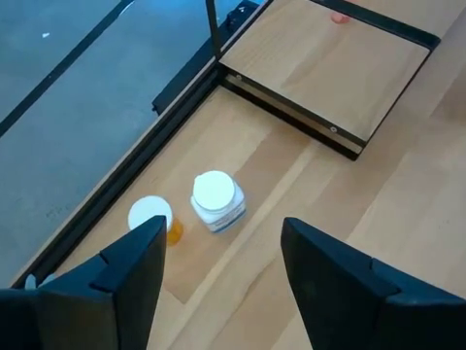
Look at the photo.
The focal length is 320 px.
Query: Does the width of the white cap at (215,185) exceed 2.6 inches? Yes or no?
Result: No.
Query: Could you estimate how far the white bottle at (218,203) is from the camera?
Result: Approx. 11.3 inches.
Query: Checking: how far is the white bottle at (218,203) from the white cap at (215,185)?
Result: Approx. 0.7 inches.
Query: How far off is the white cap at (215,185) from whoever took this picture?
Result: Approx. 11.6 inches.
